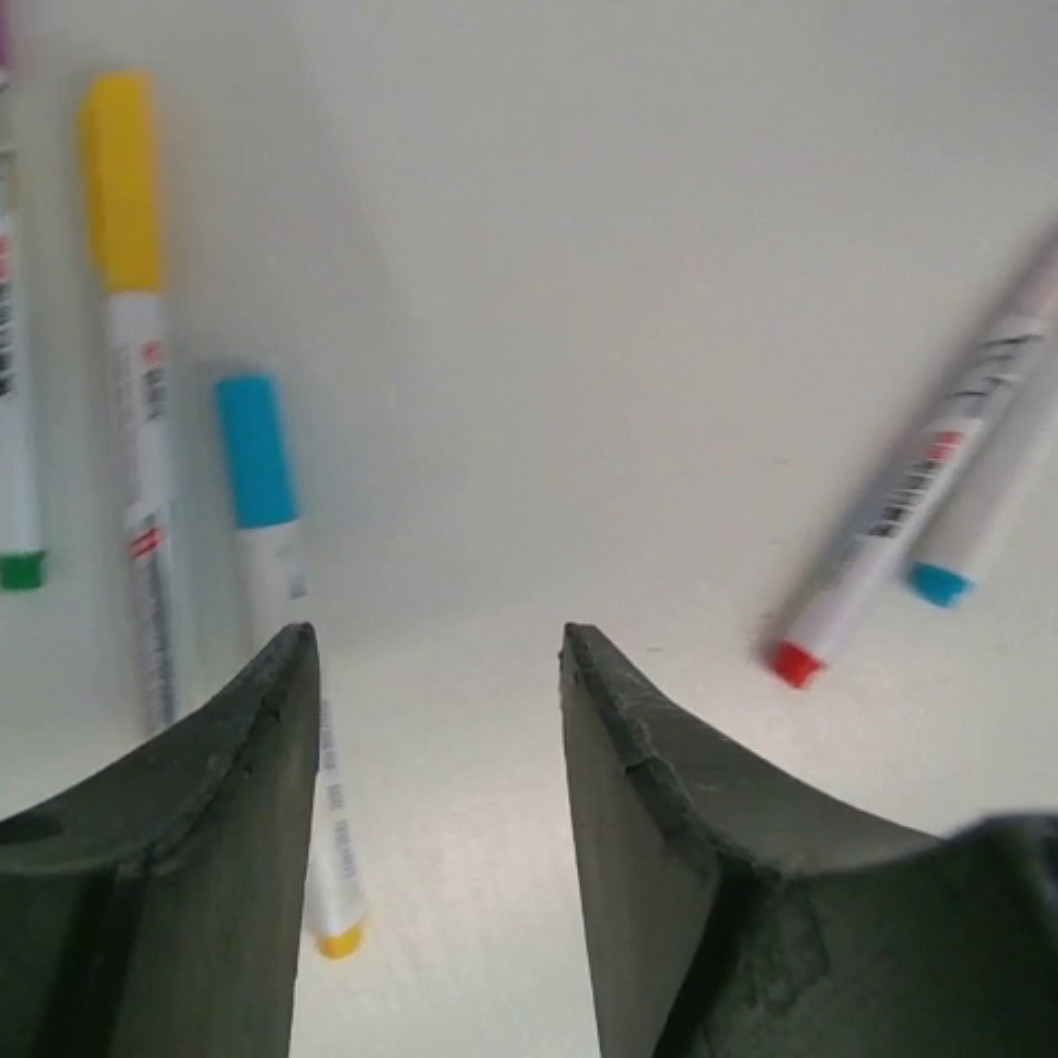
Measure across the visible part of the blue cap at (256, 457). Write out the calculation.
Real size ≈ 3.1 cm
Opposite edges: (243, 376), (268, 526)
Size in the image = √((268 - 243)² + (526 - 376)²) = 152 px
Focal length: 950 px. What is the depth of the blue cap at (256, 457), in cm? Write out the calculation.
Distance = focal length × real size / size in the image = 950 × 3.1 / 152 = 19.4 cm
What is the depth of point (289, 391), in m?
0.199
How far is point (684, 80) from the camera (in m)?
0.208
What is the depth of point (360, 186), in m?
0.198
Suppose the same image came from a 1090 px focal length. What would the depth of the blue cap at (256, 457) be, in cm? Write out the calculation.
Distance = focal length × real size / size in the image = 1090 × 3.1 / 152 = 22.2 cm
